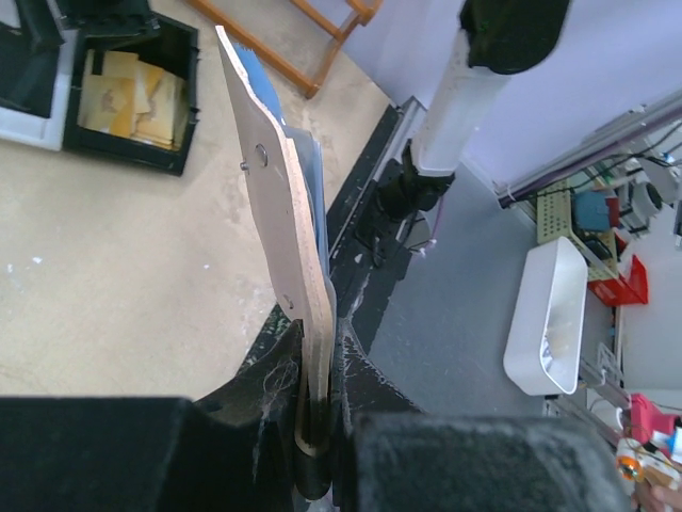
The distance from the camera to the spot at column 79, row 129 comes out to 42 centimeters.
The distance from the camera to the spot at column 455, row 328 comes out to 71 centimeters.
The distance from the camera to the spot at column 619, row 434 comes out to 85 centimeters.
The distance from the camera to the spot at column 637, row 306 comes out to 294 centimeters.
